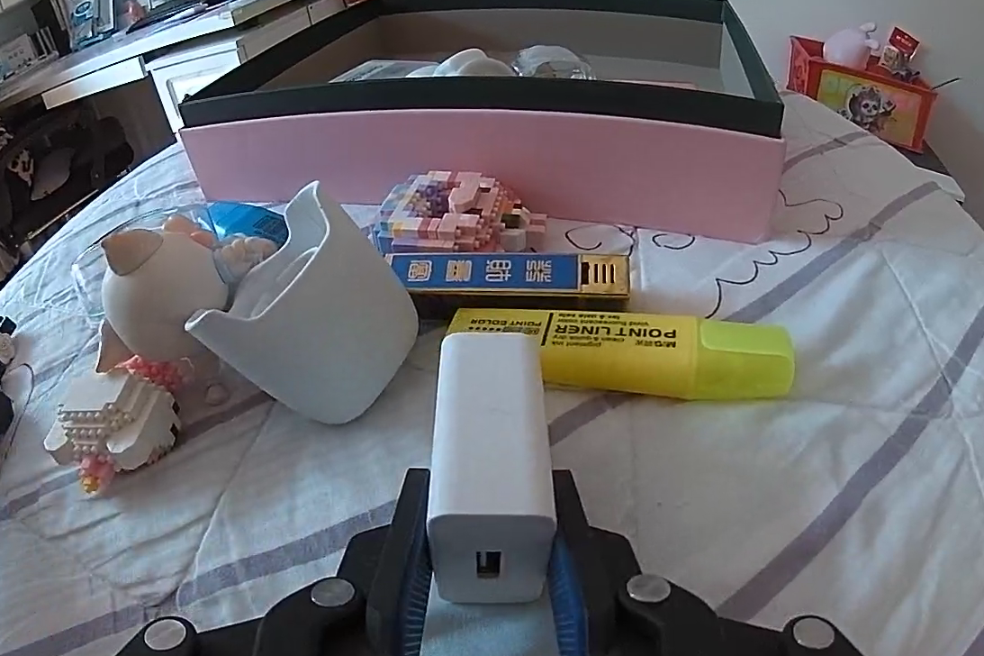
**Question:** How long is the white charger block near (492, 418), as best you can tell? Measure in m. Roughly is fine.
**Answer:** 0.06 m

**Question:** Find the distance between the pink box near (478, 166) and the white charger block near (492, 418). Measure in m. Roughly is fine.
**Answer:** 0.14 m

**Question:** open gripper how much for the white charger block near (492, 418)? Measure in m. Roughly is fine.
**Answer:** 0.02 m

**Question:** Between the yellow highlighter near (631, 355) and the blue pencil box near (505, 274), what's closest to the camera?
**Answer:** The yellow highlighter

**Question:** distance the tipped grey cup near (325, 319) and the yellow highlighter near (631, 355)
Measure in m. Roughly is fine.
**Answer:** 0.08 m

